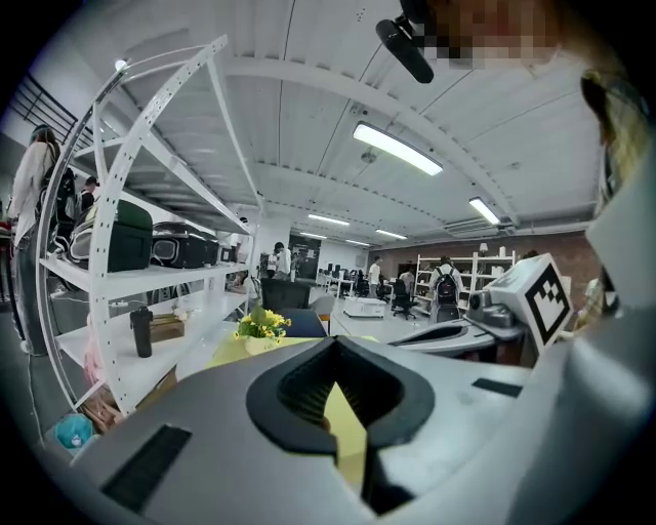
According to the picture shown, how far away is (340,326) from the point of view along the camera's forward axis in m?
3.006

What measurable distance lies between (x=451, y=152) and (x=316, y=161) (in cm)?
205.9

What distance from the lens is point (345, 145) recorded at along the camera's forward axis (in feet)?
6.312

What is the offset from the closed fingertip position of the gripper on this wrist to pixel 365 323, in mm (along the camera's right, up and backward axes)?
(802, -1354, -3220)

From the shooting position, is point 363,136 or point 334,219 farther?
point 334,219

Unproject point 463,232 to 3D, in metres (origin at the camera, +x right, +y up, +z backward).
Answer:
(3.600, 0.791, -3.361)

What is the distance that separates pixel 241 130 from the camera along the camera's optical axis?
158.6 cm

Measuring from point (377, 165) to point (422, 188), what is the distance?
105.6cm

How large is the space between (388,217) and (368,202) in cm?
106.9

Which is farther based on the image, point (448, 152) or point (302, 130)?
point (302, 130)

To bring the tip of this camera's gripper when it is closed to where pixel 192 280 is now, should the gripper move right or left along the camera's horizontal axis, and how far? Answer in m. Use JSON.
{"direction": "left", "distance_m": 0.709}

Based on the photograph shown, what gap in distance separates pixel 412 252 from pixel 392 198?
8.547ft

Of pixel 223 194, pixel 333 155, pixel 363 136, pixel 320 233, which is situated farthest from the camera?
pixel 320 233

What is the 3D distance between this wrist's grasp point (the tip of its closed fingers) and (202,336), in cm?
106.5

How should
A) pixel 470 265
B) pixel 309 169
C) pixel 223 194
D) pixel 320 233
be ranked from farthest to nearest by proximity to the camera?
pixel 320 233 → pixel 470 265 → pixel 309 169 → pixel 223 194

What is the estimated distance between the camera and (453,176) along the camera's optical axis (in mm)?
1967

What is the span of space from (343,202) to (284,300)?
10.568 feet

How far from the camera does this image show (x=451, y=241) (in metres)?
3.966

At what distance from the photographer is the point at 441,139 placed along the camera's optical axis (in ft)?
4.198

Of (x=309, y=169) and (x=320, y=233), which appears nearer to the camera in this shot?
(x=309, y=169)

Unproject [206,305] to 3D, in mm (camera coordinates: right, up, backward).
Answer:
(-1205, -426, -1253)

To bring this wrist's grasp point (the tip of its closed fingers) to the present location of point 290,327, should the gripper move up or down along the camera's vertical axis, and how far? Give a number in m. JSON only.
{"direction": "down", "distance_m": 0.391}

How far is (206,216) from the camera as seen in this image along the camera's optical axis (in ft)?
3.730

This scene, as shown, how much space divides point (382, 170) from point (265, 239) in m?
3.916

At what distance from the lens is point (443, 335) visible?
0.460ft

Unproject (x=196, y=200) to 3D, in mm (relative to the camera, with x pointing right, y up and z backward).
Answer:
(-828, 381, -749)

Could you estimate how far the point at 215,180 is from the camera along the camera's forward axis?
4.240 feet
